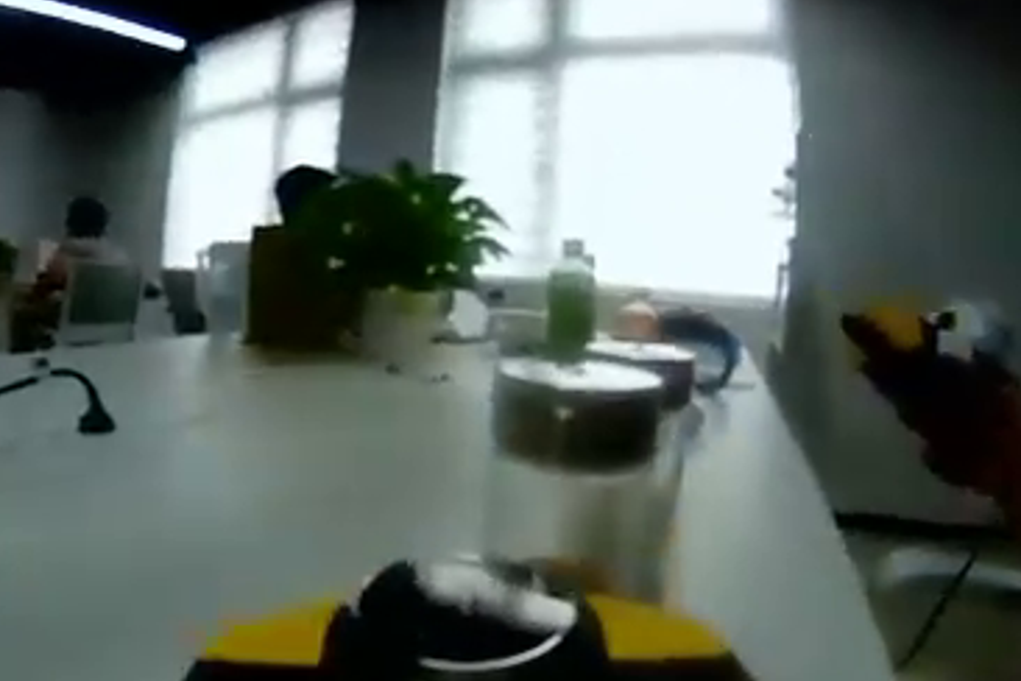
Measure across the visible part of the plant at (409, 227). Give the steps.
Physical span ≈ 36.7 cm
Endpoints: (304, 241), (497, 217)
Span in the image = √((497 - 304)² + (241 - 217)²) = 194 px
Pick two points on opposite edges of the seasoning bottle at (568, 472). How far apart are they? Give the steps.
Physical span ≈ 5.0 cm
Endpoints: (493, 464), (651, 482)
Span in the image = √((651 - 493)² + (482 - 464)²) = 159 px
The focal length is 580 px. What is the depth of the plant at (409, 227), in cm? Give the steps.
Depth = focal length × physical span / span in the image = 580 × 36.7 / 194 = 109.7 cm
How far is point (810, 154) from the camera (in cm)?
202.7
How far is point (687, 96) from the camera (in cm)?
229.9
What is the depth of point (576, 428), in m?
0.163
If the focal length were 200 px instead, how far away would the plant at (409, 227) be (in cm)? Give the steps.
Depth = focal length × physical span / span in the image = 200 × 36.7 / 194 = 37.8 cm
